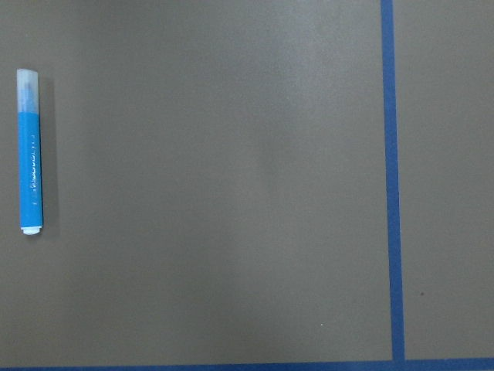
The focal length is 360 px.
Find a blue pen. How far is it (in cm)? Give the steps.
Position in the image: (28, 106)
Opposite edges: (27, 69), (31, 234)
Size in the image = sqrt((31 - 27)**2 + (234 - 69)**2) = 165 px
Physical size ~ 13.4 cm
Depth = focal length * physical size / size in the image = 360 * 13.4 / 165 = 29.2 cm
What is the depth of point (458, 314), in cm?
28.7
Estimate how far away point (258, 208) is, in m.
0.293
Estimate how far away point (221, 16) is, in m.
0.301
